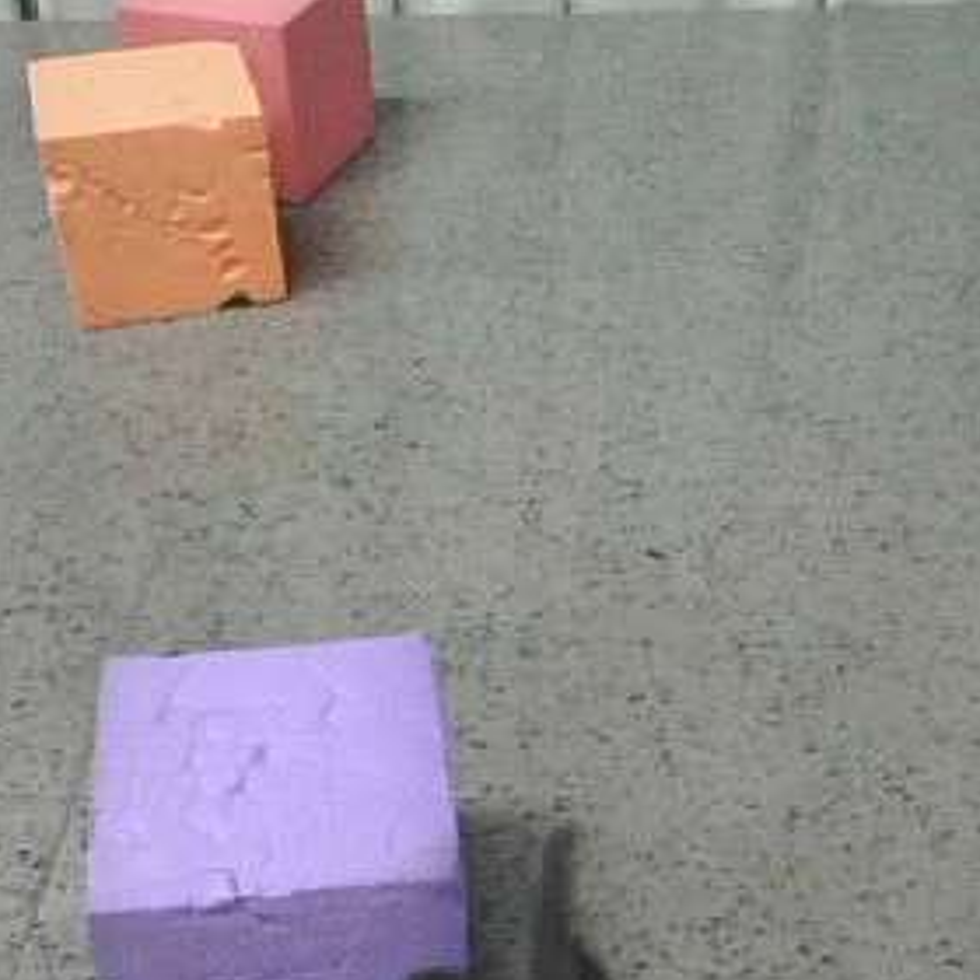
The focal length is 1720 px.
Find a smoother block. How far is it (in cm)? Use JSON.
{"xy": [288, 8], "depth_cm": 54.8}
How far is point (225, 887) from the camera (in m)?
0.265
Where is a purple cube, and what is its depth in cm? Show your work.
Location: (271, 831)
Opposite edges: (90, 905), (458, 864)
Size in the image = √((458 − 90)² + (905 − 864)²) = 370 px
True size ≈ 5.7 cm
Distance = focal length × true size ÷ size in the image = 1720 × 5.7 ÷ 370 = 26.5 cm
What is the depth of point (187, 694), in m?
0.299
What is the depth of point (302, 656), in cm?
30.6
